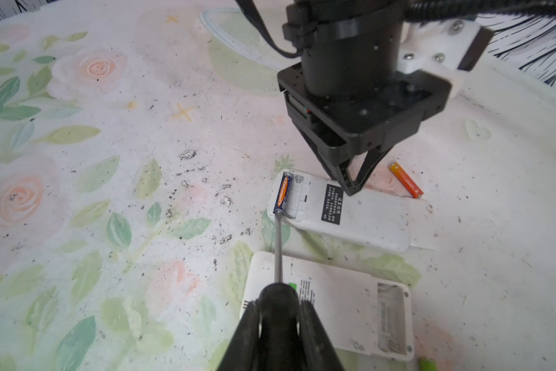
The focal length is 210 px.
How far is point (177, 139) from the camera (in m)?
0.247
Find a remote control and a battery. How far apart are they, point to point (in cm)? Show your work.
Remote control: pixel (360, 216), depth ~ 20.5 cm
Battery: pixel (283, 194), depth ~ 20.6 cm
Gap across the image ~ 7.7 cm
Depth gap = 20.6 - 20.5 = 0.1 cm
Straight-line distance = sqrt(gap across the image**2 + depth gap**2) = sqrt(7.7**2 + 0.1**2) = 7.7 cm
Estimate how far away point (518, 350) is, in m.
0.181
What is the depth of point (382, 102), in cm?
12.0
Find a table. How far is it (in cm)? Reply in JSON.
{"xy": [128, 186], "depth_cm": 22.0}
